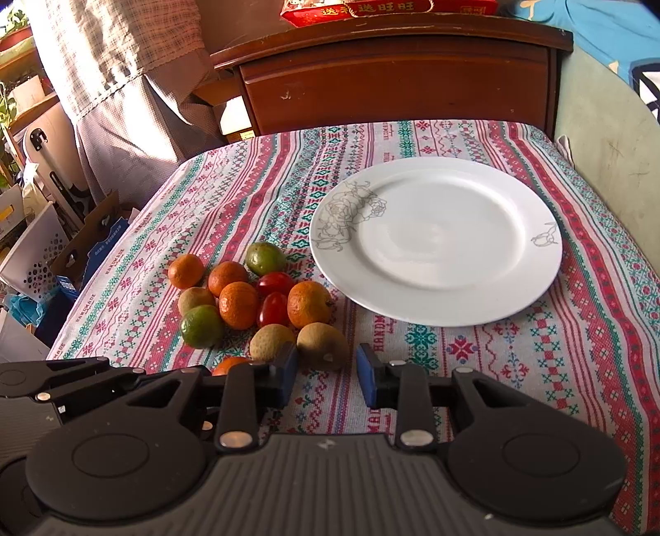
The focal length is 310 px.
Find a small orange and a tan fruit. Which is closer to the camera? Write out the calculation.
Small orange: at (239, 298), depth ~ 19.5 cm
Tan fruit: at (321, 345), depth ~ 16.2 cm
Compare the depths: 16.2 < 19.5
Answer: tan fruit
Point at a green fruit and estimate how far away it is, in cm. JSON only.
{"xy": [202, 326], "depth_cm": 19.0}
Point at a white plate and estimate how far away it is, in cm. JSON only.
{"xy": [445, 243], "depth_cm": 22.1}
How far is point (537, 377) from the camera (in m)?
0.138
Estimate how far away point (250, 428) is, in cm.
6.0
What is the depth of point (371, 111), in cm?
37.6
